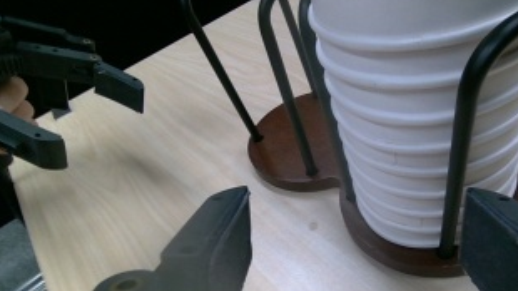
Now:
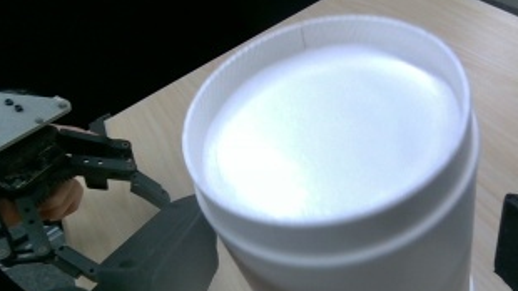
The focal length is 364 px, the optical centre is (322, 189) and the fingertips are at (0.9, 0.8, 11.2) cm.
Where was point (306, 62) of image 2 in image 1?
out of view
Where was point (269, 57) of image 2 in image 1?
out of view
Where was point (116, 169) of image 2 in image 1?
[76, 59]
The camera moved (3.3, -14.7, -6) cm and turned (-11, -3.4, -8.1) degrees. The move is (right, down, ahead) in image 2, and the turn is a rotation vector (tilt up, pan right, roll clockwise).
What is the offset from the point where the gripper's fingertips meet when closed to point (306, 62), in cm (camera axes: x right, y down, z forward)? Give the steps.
Match in image 1: out of view, so can't triangulate
Depth by eye ≈ 11.2 cm
Right of the camera = (x − centre x) × depth / focal length = (306 − 322) × 11.2 / 364 = -0.5 cm
Down from the camera = (y − centre y) × depth / focal length = (62 − 189) × 11.2 / 364 = -3.9 cm
From the fingertips = (right, down, depth) − fingertips = (-0.5, -3.9, 11.2) − (0.9, 0.8, 11.2) = (-1.4, -4.7, 0.0) cm
Between the fingers? no
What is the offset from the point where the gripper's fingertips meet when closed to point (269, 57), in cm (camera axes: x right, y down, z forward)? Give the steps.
Match in image 1: out of view, so can't triangulate
Depth by eye ≈ 11.4 cm
Right of the camera = (x − centre x) × depth / focal length = (269 − 322) × 11.4 / 364 = -1.7 cm
Down from the camera = (y − centre y) × depth / focal length = (57 − 189) × 11.4 / 364 = -4.1 cm
From the fingertips = (right, down, depth) − fingertips = (-1.7, -4.1, 11.4) − (0.9, 0.8, 11.2) = (-2.6, -4.9, 0.2) cm
Between the fingers? no
